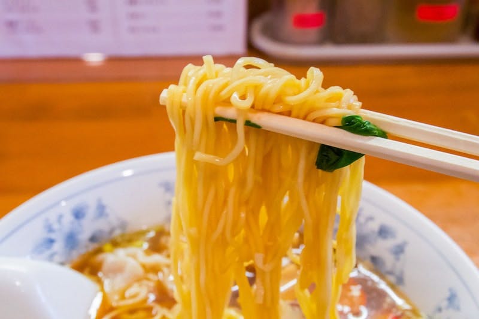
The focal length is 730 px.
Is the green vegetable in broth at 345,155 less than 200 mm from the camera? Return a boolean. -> False
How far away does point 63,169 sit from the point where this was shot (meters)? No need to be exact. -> 0.51 m.
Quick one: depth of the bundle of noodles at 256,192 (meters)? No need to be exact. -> 0.36 m.
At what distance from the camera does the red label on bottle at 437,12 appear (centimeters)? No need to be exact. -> 63 cm.
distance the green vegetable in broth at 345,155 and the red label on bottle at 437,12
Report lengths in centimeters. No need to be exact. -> 34 cm.
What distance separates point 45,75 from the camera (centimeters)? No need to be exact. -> 62 cm.
